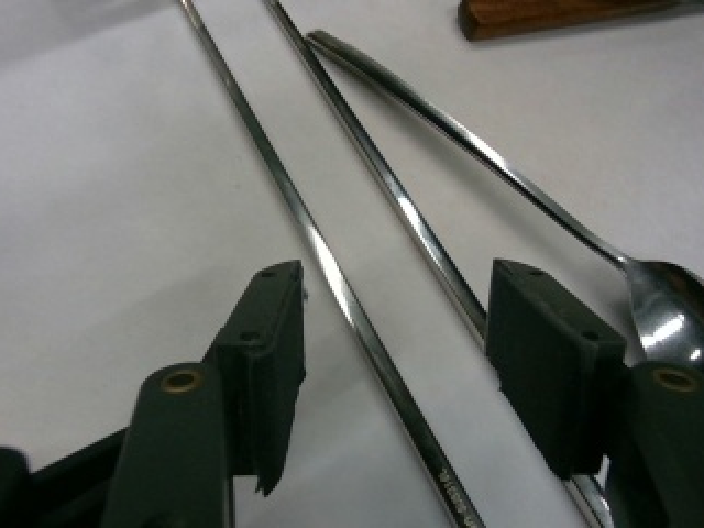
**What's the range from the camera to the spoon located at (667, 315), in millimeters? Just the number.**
146

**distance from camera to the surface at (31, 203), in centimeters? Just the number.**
14

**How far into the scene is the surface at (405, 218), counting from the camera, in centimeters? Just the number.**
15

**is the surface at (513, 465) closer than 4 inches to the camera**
No

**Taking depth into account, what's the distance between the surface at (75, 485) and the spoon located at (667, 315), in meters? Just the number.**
0.16

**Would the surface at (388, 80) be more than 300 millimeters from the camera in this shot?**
No

